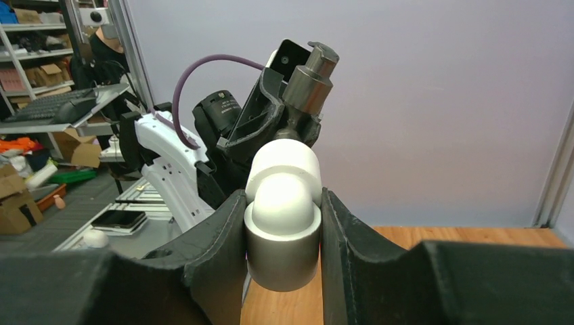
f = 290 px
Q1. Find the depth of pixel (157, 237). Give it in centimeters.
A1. ~81.2cm

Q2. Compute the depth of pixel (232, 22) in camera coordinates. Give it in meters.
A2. ~0.666m

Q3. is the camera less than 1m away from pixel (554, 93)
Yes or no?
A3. yes

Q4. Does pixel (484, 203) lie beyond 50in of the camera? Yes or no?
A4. no

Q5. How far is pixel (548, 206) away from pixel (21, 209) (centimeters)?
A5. ~323.4cm

